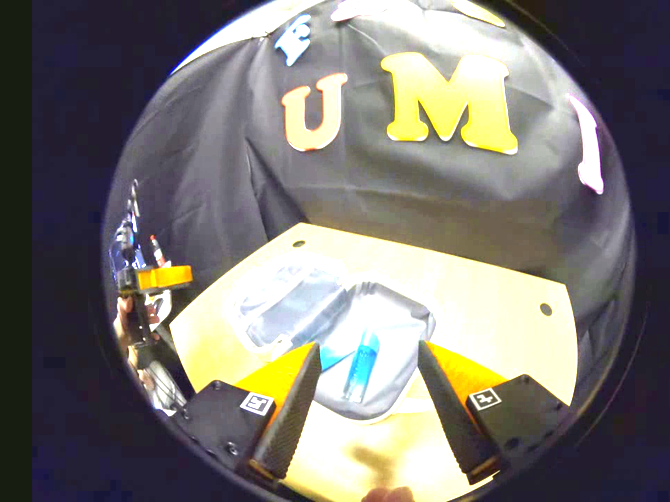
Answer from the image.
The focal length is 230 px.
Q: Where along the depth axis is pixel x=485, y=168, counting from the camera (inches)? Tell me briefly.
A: Maybe 18 in.
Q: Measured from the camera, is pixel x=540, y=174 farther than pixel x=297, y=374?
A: Yes
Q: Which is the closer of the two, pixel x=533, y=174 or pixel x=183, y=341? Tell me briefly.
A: I'd say pixel x=533, y=174.
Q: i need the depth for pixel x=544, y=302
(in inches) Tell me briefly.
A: About 14 in from the camera.
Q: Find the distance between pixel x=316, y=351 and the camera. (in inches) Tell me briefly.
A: Roughly 6 in.
